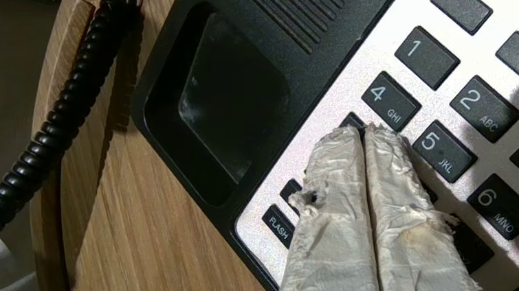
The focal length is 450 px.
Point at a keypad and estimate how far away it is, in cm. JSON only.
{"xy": [423, 54], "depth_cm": 11.6}
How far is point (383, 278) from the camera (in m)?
0.078
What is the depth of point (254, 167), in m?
0.150
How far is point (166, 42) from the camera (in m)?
0.161
